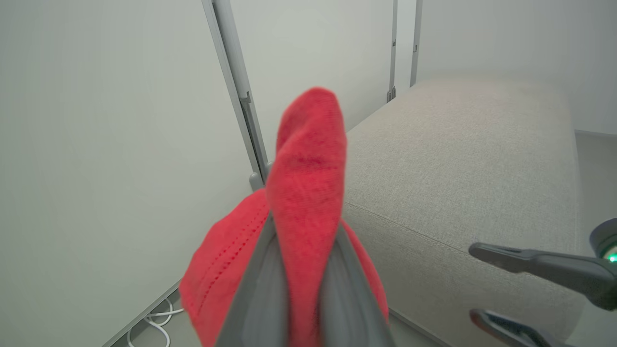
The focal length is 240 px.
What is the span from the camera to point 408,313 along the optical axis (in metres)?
0.462

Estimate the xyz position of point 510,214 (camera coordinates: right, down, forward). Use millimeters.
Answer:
(324, 76, 364)

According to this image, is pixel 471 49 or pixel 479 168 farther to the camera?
pixel 471 49

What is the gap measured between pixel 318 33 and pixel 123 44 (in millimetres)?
629

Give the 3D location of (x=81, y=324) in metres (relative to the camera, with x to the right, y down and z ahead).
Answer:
(-0.515, 0.358, 0.493)

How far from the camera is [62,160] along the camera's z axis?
1.361ft

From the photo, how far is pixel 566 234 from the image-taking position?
1.089 ft

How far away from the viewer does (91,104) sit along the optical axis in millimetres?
430

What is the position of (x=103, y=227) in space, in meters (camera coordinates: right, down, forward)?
(-0.446, 0.133, 0.493)

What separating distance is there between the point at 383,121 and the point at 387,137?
0.392ft

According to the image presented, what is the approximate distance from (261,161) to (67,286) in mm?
564

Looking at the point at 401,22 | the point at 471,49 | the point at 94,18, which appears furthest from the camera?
the point at 401,22

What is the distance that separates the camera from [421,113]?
0.698 meters

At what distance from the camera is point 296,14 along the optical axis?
75.3cm

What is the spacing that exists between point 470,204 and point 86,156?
718 mm

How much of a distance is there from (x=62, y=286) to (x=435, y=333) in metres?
0.755

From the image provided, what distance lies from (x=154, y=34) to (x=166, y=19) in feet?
0.146

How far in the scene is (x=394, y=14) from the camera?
125.8 cm

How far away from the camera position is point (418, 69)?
4.407ft

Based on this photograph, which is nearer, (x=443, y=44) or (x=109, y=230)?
(x=109, y=230)

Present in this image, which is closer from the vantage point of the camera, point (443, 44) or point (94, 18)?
point (94, 18)

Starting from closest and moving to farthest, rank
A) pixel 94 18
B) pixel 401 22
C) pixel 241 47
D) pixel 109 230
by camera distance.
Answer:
pixel 94 18 < pixel 109 230 < pixel 241 47 < pixel 401 22

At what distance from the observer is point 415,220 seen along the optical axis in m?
0.402
